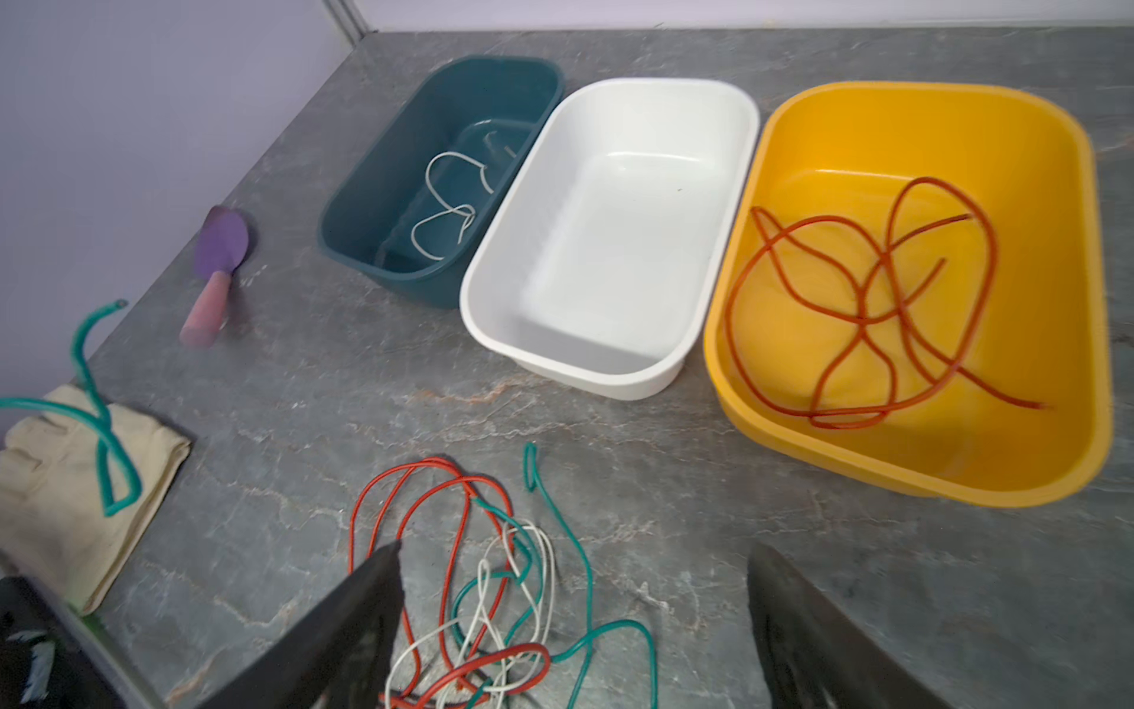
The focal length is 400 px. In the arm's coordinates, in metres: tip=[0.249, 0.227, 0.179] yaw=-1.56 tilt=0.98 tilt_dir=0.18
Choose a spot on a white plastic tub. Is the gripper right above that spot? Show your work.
White plastic tub: pixel (596, 262)
Going straight down, the gripper lands at: (640, 568)
Offset right in the image ~ -0.017 m
Offset up in the image ~ 0.214 m
Image right, in the arm's axes = (cos(yaw), sin(yaw)) = (cos(-1.56), sin(-1.56)) = (0.011, -1.000)
Image up, in the arm's axes = (-sin(yaw), cos(yaw)) = (1.000, 0.011)
Move = offset right * image right + offset up * image up = -0.017 * (0.011, -1.000) + 0.214 * (1.000, 0.011) = (0.214, 0.019) m
Target = tip + move = (0.249, 0.227) + (0.214, 0.019) = (0.463, 0.246) m
Distance to move = sqrt(0.214**2 + 0.019**2) = 0.215 m
Lined up (within 0.02 m)? 0.215 >= 0.02, so no
